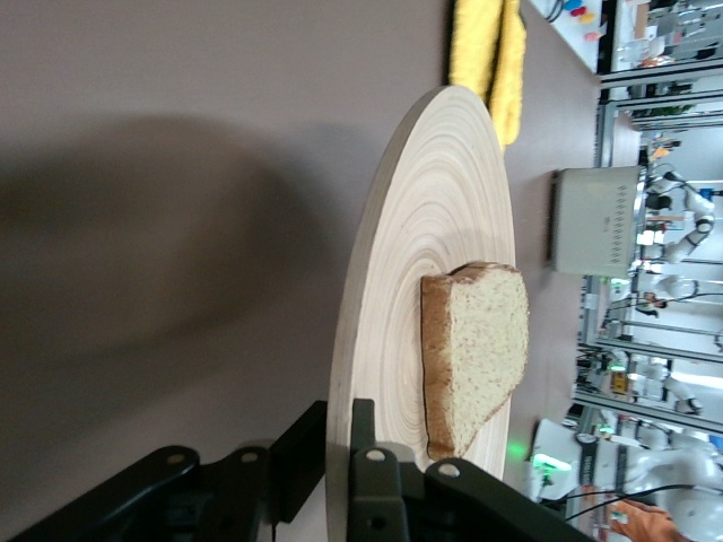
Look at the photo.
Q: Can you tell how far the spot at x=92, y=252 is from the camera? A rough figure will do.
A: roughly 8 in
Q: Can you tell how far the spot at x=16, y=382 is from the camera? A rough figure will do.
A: roughly 7 in
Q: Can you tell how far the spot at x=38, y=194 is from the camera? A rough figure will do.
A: roughly 7 in
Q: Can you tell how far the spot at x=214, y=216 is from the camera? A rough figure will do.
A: roughly 10 in
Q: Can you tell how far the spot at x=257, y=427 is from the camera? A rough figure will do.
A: roughly 12 in
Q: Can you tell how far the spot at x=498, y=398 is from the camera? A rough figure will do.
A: roughly 12 in
